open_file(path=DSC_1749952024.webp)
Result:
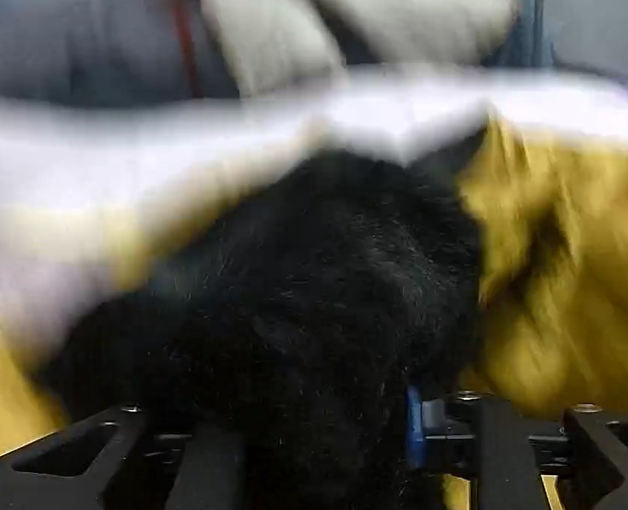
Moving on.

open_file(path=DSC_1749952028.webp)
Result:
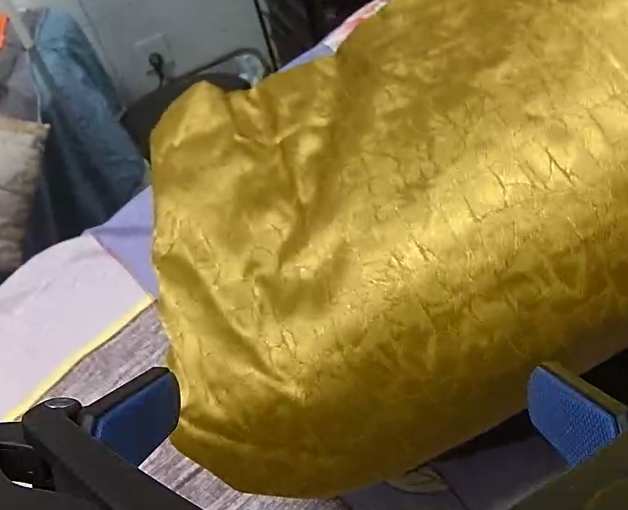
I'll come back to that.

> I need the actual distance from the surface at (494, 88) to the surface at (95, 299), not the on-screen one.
41.8 cm
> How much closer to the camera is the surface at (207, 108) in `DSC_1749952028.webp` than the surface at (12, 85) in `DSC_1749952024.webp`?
53.8 cm
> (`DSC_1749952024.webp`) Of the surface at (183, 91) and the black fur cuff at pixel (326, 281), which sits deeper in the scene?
the surface at (183, 91)
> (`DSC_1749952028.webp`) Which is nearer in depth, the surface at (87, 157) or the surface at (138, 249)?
the surface at (138, 249)
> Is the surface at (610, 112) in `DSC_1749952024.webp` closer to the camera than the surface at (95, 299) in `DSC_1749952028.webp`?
yep
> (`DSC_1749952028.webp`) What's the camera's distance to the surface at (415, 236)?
22.2 cm
